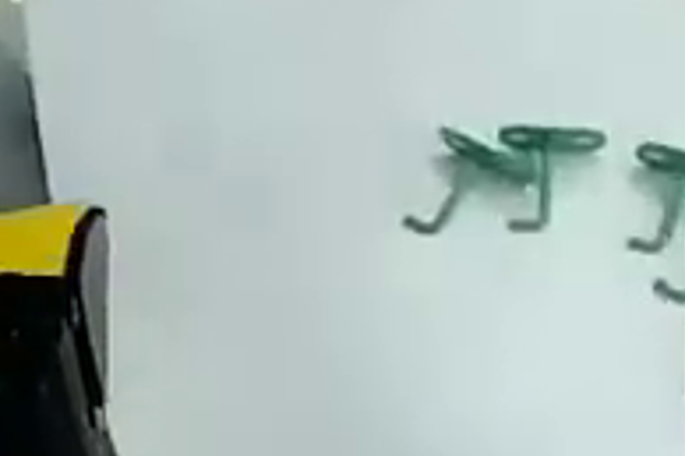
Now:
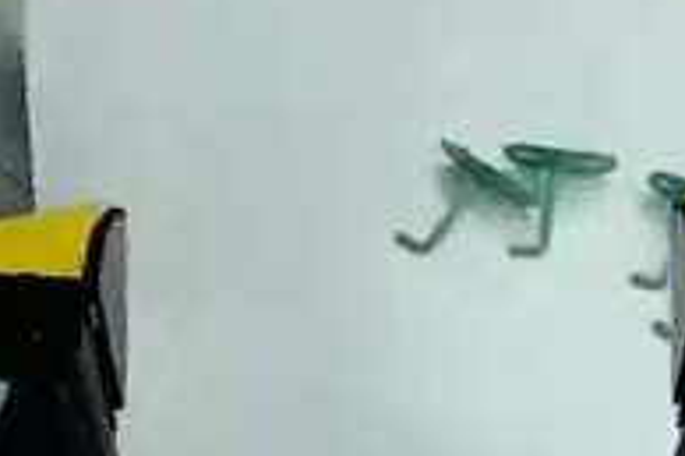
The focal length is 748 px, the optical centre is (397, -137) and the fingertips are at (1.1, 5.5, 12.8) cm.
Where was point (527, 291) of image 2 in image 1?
[528, 264]
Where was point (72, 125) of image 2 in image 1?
[78, 148]
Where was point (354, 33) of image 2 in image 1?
[344, 40]
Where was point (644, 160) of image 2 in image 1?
[631, 134]
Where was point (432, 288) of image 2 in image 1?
[435, 266]
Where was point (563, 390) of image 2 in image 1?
[570, 353]
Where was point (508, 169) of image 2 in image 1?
[504, 150]
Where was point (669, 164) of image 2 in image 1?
[655, 136]
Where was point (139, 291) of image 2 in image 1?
[126, 293]
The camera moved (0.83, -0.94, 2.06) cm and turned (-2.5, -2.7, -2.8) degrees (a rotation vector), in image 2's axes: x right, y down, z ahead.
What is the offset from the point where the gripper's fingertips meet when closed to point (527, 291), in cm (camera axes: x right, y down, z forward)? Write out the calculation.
Same point in image 1: (528, 264)
Lens distortion: too large to triangulate
Depth by eye: about 22.9 cm
Right of the camera: about 4.6 cm
Down from the camera: about 15.1 cm
Offset = (right, down, depth) - fingertips = (4.6, 15.1, 22.9) - (1.1, 5.5, 12.8) = (3.5, 9.6, 10.1) cm
Between the fingers? no
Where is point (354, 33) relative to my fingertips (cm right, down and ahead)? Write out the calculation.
Same point in image 1: (344, 40)
Lens distortion: small
Without the rotation = (344, 40) rotated by (2.5, 2.7, 2.8) degrees = (372, 4)
Parallax in y = 4 - 33 = -29 px
Pixels from centre = 4 - (-137) = 141 px
Depth = (focal length * move down - pixels from centre * move ahead) / parallax = (748 * (-0.94) - 141 * 2.06) / (-29) = (-703.12 - 290.46) / (-29) = -993.58 / (-29) = 34.3 cm
Right of the camera = (x - centre x) * depth / focal length = (354 - 397) * 34.3 / 748 = -2.0 cm
Down from the camera = (y - centre y) * depth / focal length = (33 - (-137)) * 34.3 / 748 = 7.8 cm
Offset = (right, down, depth) - fingertips = (-2.0, 7.8, 34.3) - (1.1, 5.5, 12.8) = (-3.1, 2.3, 21.5) cm
Between the fingers? no
